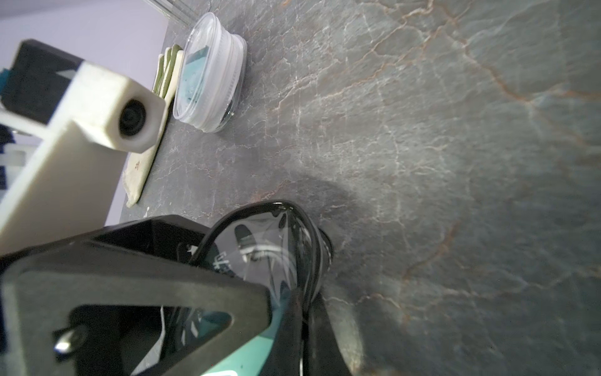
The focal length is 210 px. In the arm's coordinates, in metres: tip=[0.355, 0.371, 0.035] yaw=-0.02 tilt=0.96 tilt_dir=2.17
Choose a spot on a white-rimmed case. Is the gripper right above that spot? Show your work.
White-rimmed case: pixel (211, 71)
Going straight down, the gripper lands at: (329, 294)
Offset right in the picture ≈ -0.094 m
Offset up in the picture ≈ 0.160 m
Picture right, in the arm's axes = (cos(yaw), sin(yaw)) = (cos(-0.02), sin(-0.02)) = (1.000, -0.020)
Picture up, in the arm's axes = (-sin(yaw), cos(yaw)) = (0.020, 1.000)
Move = offset right · picture right + offset up · picture up = -0.094 · (1.000, -0.020) + 0.160 · (0.020, 1.000) = (-0.091, 0.162) m
Goal = tip + move = (0.355, 0.371) + (-0.091, 0.162) = (0.264, 0.533) m
Distance to move = √((-0.091)² + 0.162²) = 0.186 m
Lined up (within 0.02 m)? 0.186 ≥ 0.02, so no
